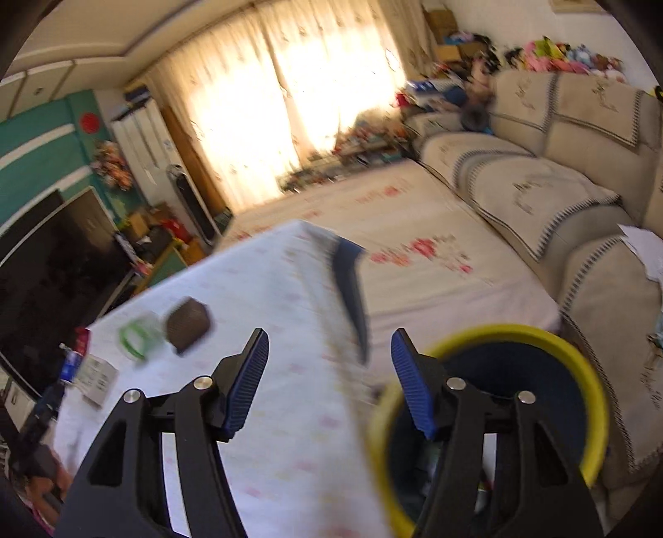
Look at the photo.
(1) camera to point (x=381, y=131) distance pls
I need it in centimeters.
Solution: 224.6
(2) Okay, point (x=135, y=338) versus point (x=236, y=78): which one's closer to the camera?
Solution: point (x=135, y=338)
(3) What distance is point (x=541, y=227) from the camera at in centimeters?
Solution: 61.7
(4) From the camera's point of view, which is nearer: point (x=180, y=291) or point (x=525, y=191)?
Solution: point (x=180, y=291)
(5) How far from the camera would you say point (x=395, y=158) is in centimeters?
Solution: 215.5
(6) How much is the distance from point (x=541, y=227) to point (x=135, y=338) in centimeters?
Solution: 105.6
